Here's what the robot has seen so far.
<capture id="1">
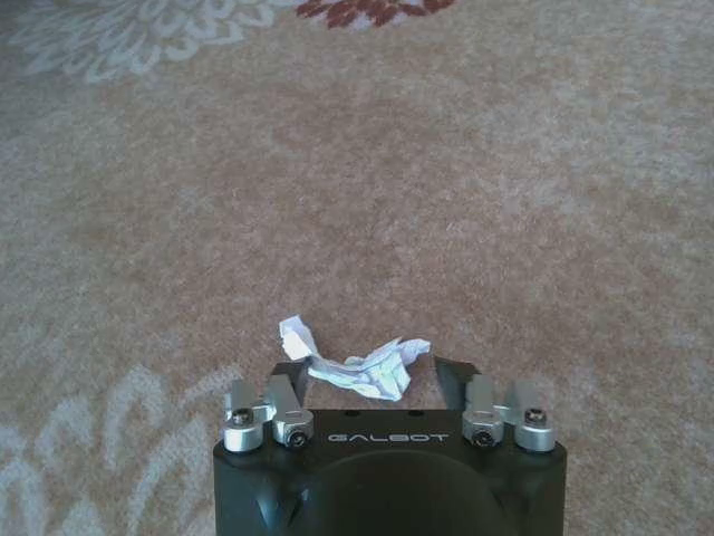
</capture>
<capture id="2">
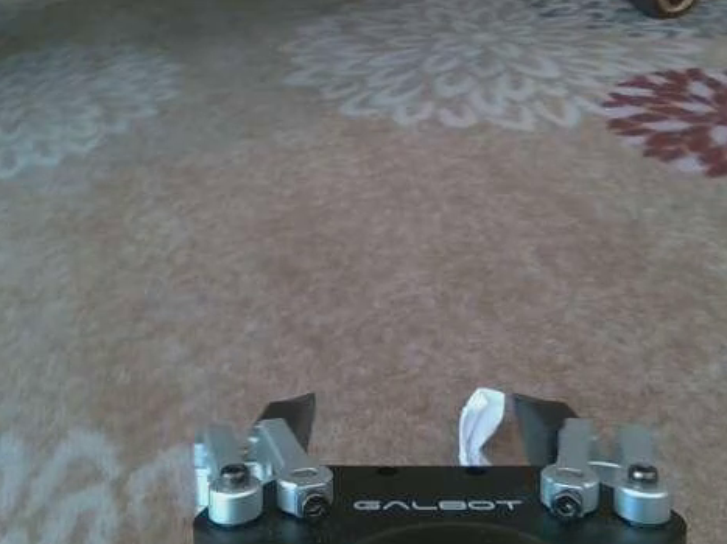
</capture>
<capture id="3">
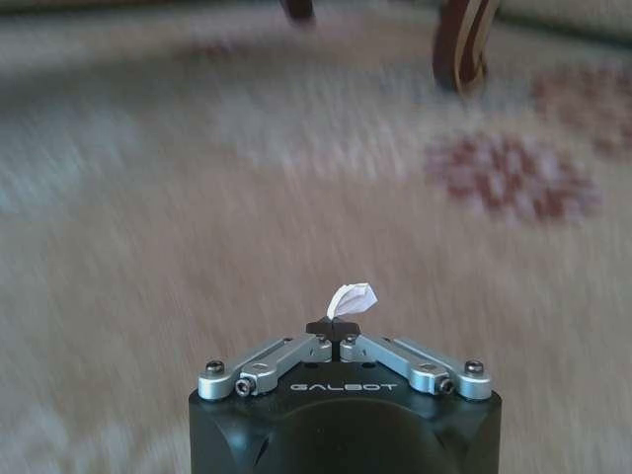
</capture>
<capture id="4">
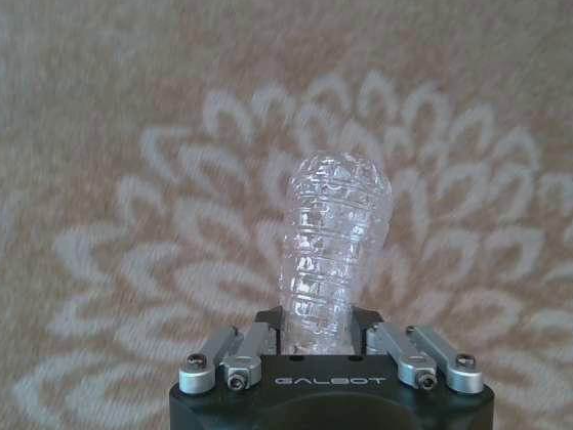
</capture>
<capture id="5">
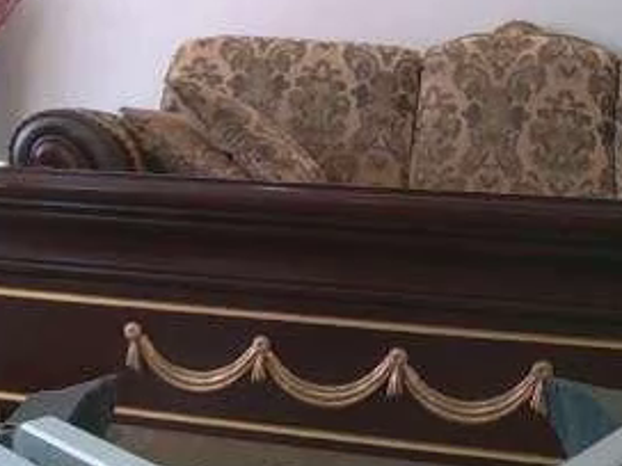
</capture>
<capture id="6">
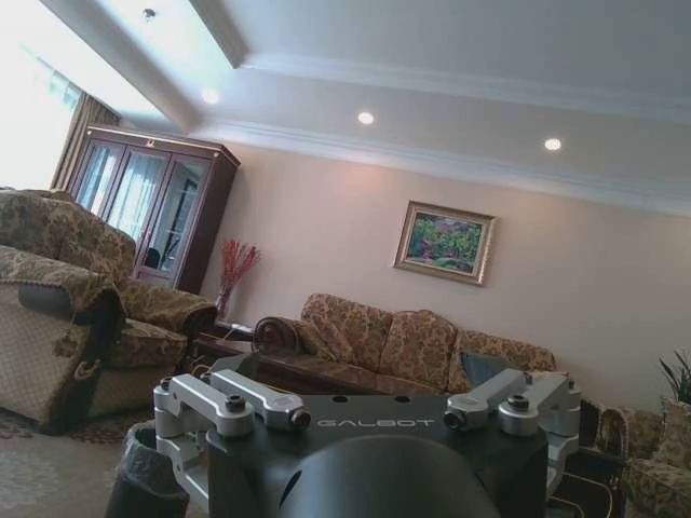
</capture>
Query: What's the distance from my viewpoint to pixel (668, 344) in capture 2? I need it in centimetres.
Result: 34cm
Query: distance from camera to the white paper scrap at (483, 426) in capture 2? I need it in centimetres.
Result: 29cm
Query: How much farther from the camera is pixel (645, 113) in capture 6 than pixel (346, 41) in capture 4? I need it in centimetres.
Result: 232cm
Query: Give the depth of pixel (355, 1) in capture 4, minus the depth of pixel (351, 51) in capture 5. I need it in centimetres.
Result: -210cm
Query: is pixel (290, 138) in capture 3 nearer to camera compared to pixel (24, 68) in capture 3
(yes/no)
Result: yes
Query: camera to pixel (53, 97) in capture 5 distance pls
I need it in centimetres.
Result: 293cm
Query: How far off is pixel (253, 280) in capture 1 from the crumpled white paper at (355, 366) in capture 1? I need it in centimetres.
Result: 10cm
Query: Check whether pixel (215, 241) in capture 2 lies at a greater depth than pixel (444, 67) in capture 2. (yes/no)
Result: no
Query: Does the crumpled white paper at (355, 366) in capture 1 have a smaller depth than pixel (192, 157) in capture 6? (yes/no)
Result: yes
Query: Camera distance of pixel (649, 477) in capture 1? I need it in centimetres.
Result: 20cm
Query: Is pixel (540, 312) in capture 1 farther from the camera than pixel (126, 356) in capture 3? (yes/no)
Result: no
